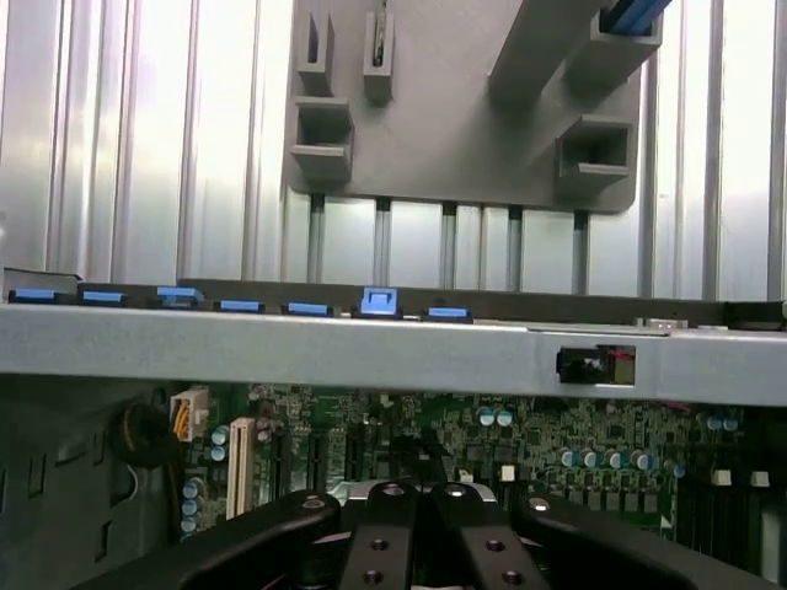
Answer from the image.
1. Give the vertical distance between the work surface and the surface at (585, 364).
16.9 centimetres
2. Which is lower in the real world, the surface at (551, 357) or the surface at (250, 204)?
the surface at (250, 204)
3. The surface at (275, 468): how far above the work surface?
2.2 centimetres
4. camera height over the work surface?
28.9 centimetres
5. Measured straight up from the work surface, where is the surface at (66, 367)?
16.9 centimetres
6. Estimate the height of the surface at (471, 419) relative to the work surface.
2.1 centimetres
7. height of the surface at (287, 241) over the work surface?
0.0 centimetres
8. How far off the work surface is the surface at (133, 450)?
8.3 centimetres
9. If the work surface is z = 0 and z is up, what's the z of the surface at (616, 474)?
2.2 centimetres
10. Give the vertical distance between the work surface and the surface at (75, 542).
9.8 centimetres
